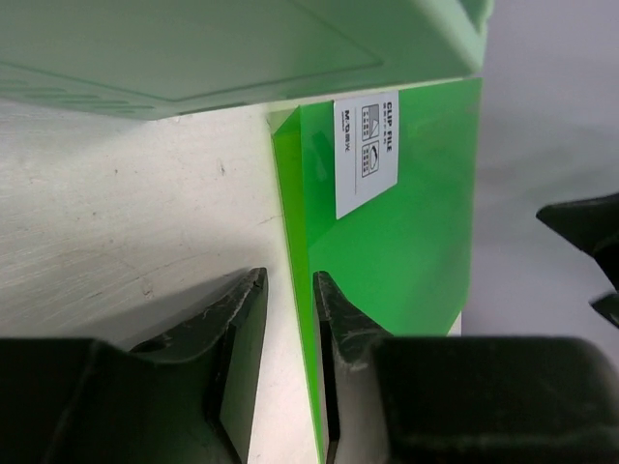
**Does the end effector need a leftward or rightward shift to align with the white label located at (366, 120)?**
The white label located at (366, 120)? right.

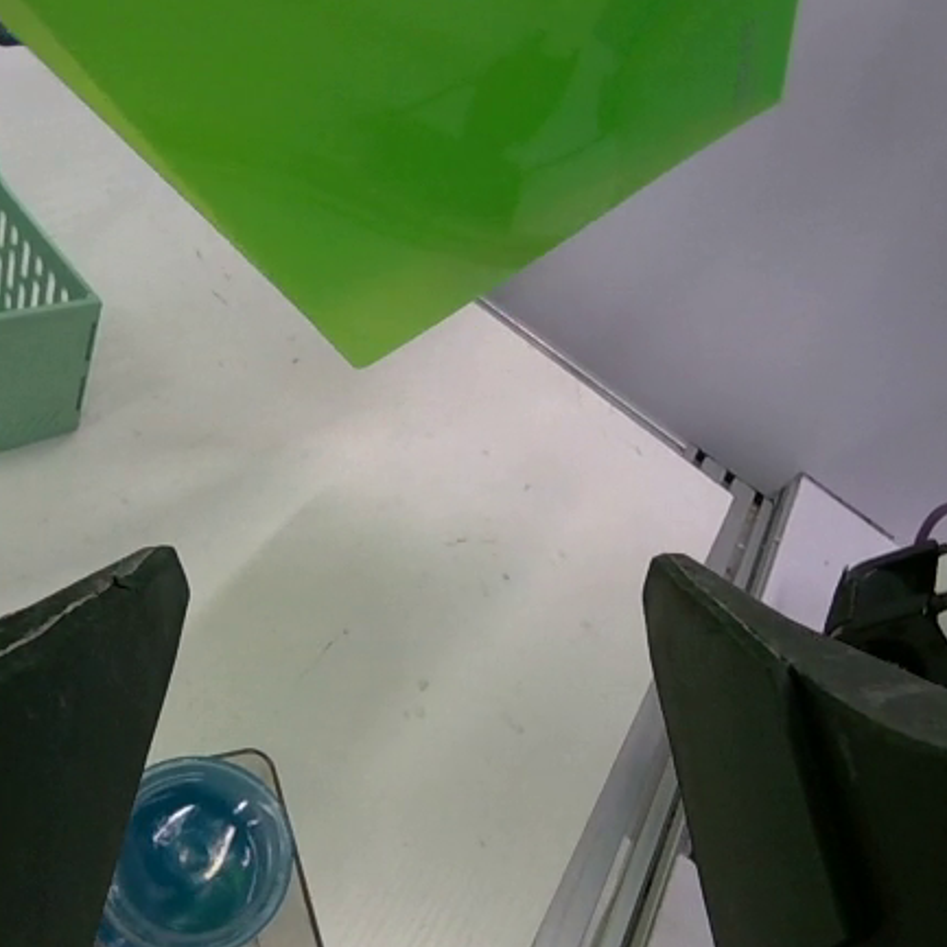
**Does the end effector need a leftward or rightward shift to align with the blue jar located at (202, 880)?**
The blue jar located at (202, 880)? left.

